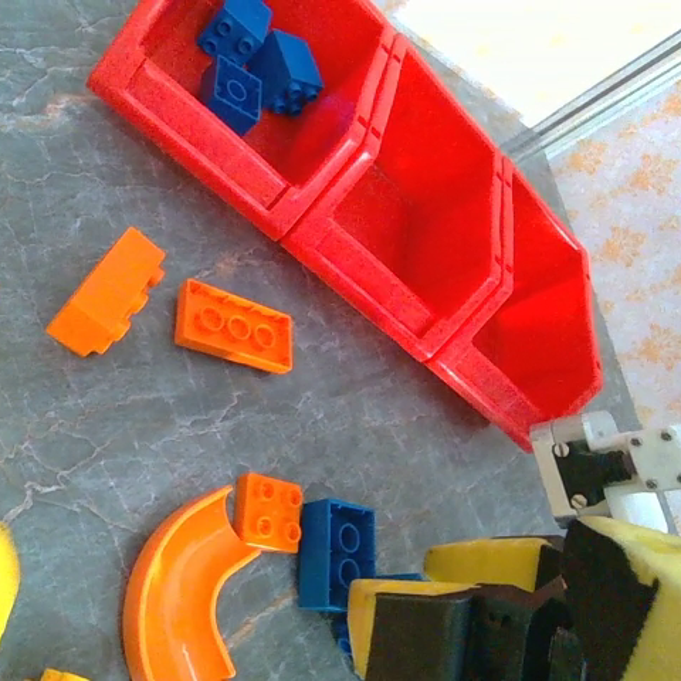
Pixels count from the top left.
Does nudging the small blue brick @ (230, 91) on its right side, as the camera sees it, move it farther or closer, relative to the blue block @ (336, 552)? Farther.
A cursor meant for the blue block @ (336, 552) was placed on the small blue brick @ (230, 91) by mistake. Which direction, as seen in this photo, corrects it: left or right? Right.
